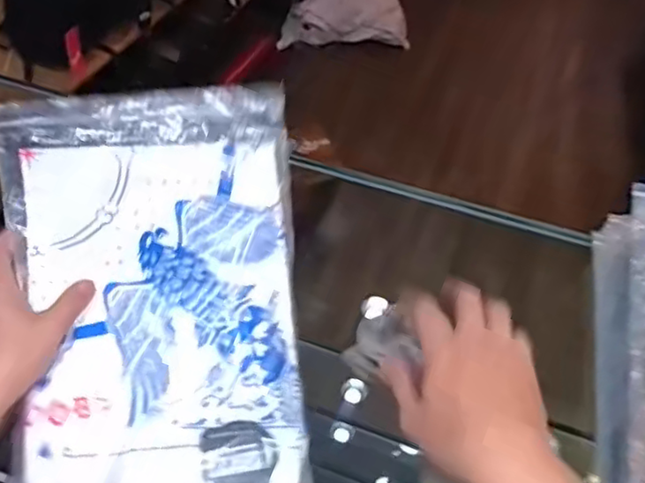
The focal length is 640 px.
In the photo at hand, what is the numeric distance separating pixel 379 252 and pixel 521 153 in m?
0.799

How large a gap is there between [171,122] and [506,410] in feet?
1.122

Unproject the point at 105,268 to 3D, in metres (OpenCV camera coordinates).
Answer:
(-0.188, 0.023, 0.540)

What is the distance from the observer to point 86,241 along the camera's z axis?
0.532 metres

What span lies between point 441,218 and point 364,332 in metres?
1.730

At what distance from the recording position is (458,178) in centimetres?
259.7

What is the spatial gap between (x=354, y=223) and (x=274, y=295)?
6.114 ft

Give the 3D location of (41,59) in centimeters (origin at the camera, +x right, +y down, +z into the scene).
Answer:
(-84.9, -55.0, 187.4)

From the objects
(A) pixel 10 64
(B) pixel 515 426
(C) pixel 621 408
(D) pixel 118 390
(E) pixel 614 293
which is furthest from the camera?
(A) pixel 10 64

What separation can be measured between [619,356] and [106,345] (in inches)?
17.22

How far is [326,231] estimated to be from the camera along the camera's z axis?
2415mm

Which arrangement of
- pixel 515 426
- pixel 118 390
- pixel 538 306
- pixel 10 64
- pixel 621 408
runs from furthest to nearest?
pixel 538 306 → pixel 10 64 → pixel 621 408 → pixel 118 390 → pixel 515 426

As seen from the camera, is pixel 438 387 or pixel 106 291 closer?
pixel 438 387

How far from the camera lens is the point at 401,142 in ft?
9.213

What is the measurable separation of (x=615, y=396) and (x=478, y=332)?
0.172 meters

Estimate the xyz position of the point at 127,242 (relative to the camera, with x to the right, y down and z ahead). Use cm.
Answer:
(-17.0, 0.1, 54.4)

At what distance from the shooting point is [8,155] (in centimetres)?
51.0

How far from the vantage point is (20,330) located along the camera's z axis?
0.441 m

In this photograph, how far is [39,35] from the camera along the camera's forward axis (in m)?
1.838

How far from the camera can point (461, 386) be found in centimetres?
43.2

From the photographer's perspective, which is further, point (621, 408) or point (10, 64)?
point (10, 64)

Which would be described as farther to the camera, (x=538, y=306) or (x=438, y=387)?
(x=538, y=306)

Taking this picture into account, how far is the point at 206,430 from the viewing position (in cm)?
50.1
